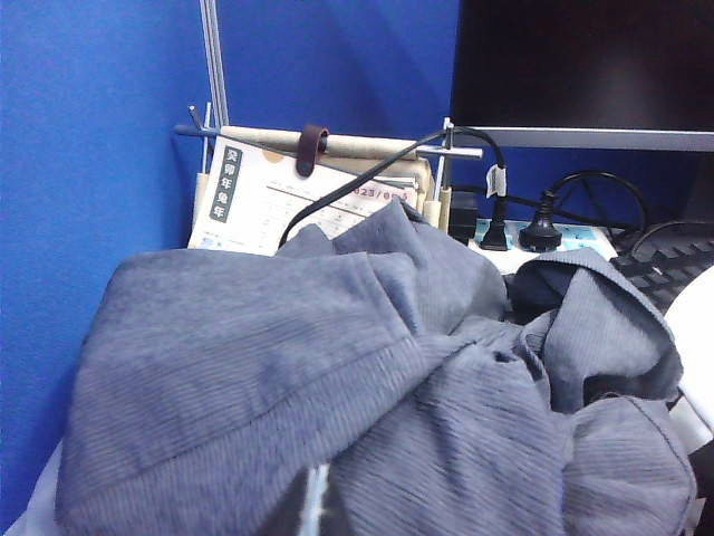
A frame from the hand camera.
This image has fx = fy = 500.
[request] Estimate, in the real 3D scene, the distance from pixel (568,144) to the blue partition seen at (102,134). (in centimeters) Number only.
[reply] 35.9
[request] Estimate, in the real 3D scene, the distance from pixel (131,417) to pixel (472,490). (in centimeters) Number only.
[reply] 10.7
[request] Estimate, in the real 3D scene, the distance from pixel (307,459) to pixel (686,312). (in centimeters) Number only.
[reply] 29.5
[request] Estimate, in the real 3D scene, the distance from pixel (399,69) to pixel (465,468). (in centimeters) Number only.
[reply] 48.4
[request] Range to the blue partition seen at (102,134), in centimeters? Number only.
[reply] 31.9
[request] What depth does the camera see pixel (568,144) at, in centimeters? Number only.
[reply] 43.6
